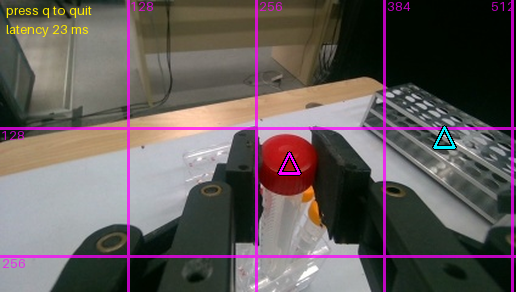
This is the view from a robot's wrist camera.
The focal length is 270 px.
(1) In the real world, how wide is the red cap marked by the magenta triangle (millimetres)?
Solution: about 20 mm
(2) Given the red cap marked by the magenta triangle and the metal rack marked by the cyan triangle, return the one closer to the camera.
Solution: the red cap
